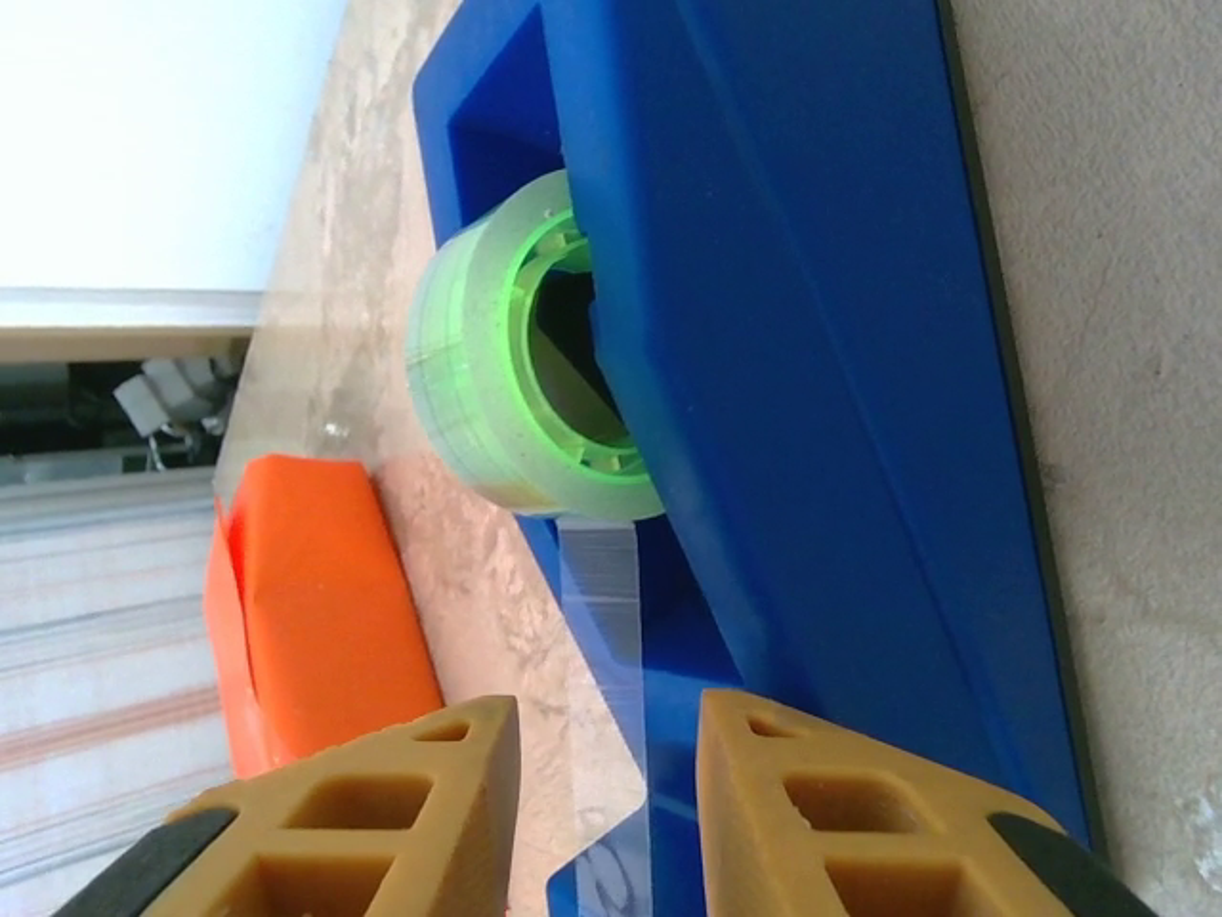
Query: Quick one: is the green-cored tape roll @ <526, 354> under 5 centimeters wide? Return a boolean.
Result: true
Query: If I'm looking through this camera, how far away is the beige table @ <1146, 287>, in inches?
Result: 3.9 inches
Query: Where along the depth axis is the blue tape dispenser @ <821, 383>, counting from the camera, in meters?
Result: 0.089 meters
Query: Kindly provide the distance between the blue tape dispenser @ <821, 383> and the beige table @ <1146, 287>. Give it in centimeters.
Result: 4.9 centimeters
